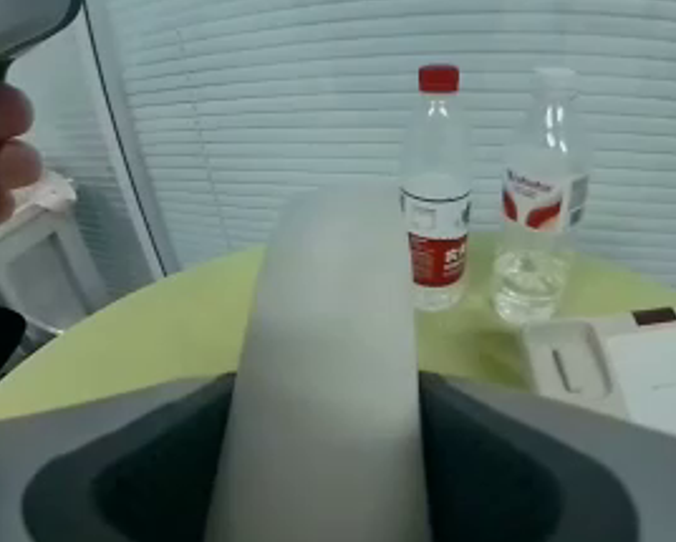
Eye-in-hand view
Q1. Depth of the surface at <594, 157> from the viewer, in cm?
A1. 43.3 cm

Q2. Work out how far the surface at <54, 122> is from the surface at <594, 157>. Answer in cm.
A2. 98.3 cm

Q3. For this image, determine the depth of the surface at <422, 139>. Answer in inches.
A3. 11.9 in

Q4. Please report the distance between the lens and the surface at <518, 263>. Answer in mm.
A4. 332 mm

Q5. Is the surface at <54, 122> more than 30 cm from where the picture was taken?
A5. yes

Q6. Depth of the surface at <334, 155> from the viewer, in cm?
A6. 54.3 cm

